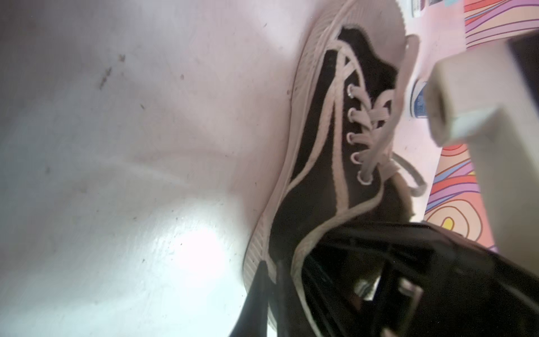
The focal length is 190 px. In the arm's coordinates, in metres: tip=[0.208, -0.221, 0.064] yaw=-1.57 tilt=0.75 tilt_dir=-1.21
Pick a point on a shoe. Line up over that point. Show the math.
Shoe: pixel (358, 56)
Going straight down, the gripper lands at: (222, 230)
Offset right in the image ≈ 0.088 m
Offset up in the image ≈ 0.110 m
Image right, in the arm's axes = (cos(yaw), sin(yaw)) = (cos(-1.57), sin(-1.57)) = (0.001, -1.000)
Image up, in the arm's axes = (-sin(yaw), cos(yaw)) = (1.000, 0.001)
Move = offset right · image right + offset up · image up = 0.088 · (0.001, -1.000) + 0.110 · (1.000, 0.001) = (0.110, -0.088) m
Goal = tip + move = (0.208, -0.221) + (0.110, -0.088) = (0.318, -0.309) m
Distance to move = √(0.110² + (-0.088)²) = 0.141 m
Lined up before moving (within 0.02 m)? 0.141 ≥ 0.02, so no
